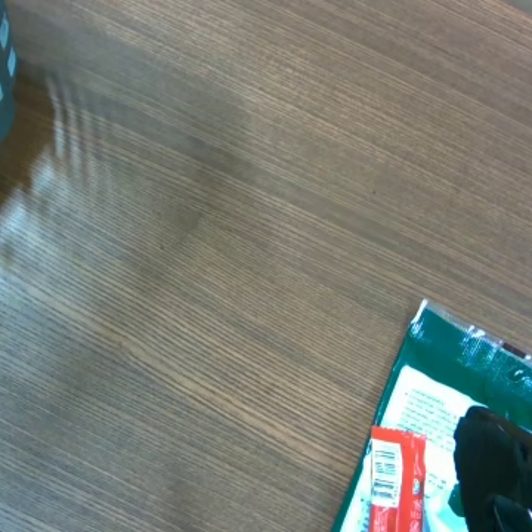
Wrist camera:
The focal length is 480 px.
Should the operator aim the camera further left or right to frame the green package in the middle?
A: right
B: left
Answer: A
If the image gets a direction arrow showing which way the gripper must move to reach the green package, does it point right or left?
A: left
B: right
Answer: B
In a Cartesian frame with y pointing up over the image, would subtracting the y of the red packet located at <398, 467> from the y of the green package give a positive or negative number?
A: negative
B: positive
Answer: B
